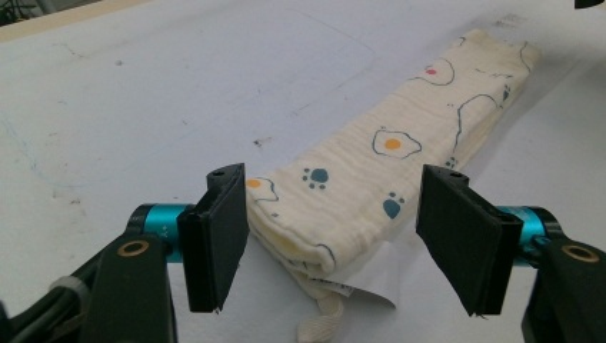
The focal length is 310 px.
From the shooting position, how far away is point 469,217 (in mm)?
78

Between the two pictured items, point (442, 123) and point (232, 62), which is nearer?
point (442, 123)

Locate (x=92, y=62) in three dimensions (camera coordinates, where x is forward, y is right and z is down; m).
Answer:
(0.266, -0.182, -0.094)

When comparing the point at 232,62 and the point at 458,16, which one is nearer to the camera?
the point at 232,62

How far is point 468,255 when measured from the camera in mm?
78

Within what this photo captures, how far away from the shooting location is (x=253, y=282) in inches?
6.19

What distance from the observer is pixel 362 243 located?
0.477 ft

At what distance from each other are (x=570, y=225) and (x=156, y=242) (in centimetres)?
24.0

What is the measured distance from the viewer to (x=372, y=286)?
5.87 inches

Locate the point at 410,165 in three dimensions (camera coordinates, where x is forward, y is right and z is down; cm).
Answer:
(17.9, 6.3, -0.3)

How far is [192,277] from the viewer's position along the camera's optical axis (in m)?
0.07

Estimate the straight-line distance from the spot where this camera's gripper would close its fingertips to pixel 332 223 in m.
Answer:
0.04

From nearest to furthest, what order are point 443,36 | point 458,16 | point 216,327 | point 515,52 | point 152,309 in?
point 152,309
point 216,327
point 515,52
point 443,36
point 458,16

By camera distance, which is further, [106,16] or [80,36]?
[106,16]

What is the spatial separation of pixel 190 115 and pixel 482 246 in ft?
0.70

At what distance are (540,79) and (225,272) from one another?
0.37 meters

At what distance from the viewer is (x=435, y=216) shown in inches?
3.70

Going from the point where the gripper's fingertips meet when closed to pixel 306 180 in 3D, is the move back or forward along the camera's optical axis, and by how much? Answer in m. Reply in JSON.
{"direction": "forward", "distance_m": 0.059}

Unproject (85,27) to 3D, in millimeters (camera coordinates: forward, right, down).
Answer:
(301, -212, -140)

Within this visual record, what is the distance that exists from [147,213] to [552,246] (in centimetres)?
9.4

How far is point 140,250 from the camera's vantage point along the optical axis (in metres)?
0.06

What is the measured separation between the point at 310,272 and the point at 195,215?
0.286 feet

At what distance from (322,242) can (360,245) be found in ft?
0.07

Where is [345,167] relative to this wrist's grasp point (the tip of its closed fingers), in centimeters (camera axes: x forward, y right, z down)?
(6.5, 1.4, -0.8)

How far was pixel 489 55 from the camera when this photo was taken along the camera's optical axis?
0.29 m

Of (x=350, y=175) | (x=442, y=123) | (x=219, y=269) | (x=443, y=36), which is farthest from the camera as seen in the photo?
(x=443, y=36)

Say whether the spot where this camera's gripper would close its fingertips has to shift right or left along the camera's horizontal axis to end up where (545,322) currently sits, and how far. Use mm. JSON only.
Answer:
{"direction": "right", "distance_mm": 40}
